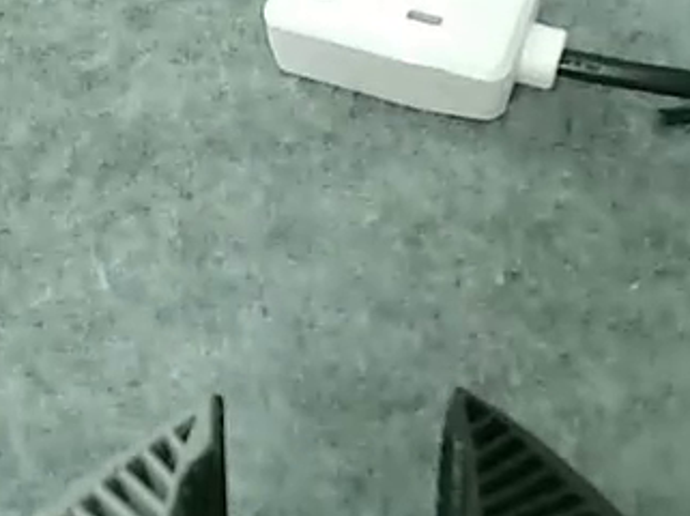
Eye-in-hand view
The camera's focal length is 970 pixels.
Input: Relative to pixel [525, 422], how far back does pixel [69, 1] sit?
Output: 3.9 cm
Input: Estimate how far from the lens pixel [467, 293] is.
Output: 18.0 cm
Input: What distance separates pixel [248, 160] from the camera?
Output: 19.3 cm
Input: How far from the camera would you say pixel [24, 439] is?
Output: 17.1 cm
